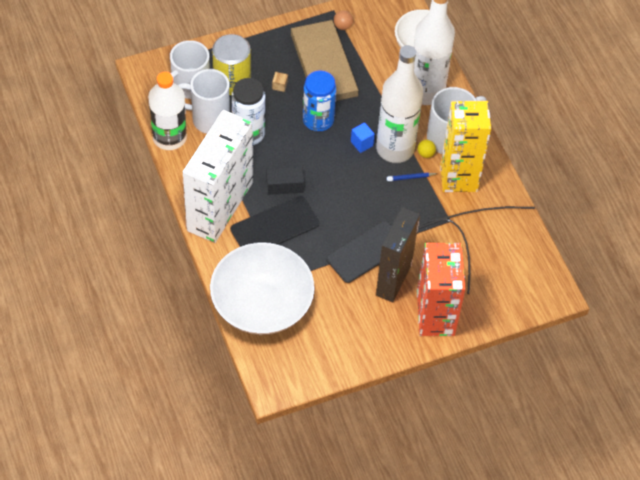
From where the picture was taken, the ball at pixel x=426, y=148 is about 3.08 meters away.
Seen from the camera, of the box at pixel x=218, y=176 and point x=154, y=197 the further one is point x=154, y=197.
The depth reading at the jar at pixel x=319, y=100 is 3.04 meters.
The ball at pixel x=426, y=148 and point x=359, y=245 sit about 0.25 meters from each other.
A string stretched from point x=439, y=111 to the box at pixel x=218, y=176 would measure 0.53 meters.
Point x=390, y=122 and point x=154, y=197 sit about 1.08 meters from each other.
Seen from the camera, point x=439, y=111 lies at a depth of 3.12 meters.
